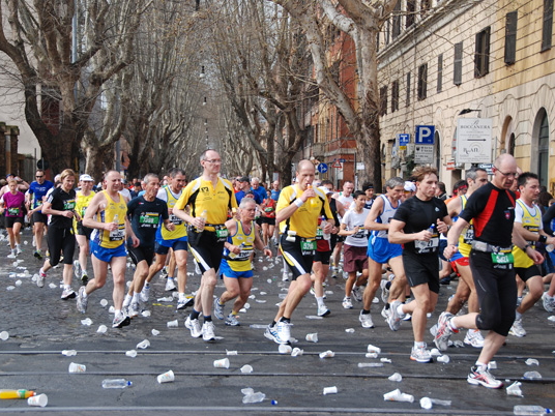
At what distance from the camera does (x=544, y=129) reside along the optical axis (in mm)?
20635

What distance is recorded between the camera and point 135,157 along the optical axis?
38.7 m

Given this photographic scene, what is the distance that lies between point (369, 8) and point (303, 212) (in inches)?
381

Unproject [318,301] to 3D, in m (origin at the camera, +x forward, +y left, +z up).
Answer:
(9.93, -0.54, -1.25)

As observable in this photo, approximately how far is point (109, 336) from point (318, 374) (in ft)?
8.83

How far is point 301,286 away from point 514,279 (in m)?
2.21

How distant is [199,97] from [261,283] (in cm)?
5232

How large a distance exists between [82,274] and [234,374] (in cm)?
637

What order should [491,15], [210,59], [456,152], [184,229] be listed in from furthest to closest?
[210,59] > [491,15] > [456,152] > [184,229]

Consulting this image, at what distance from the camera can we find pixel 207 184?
816 cm

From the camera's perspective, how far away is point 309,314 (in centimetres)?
993

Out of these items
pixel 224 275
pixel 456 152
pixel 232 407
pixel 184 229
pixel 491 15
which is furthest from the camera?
pixel 491 15

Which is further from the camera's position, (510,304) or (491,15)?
(491,15)

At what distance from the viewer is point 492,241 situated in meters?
6.43

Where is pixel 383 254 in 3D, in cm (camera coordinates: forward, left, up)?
(906, -129, -56)

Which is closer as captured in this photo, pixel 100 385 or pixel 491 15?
pixel 100 385

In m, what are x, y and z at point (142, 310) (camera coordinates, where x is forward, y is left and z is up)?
(9.97, 1.81, -1.38)

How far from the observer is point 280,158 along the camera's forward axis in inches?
1440

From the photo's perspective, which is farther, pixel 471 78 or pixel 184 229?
pixel 471 78

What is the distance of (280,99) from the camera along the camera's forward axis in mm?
29767

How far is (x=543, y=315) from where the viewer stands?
10083 mm

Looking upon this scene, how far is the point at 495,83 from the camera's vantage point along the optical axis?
24102 millimetres

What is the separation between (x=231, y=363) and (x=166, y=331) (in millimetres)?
1784
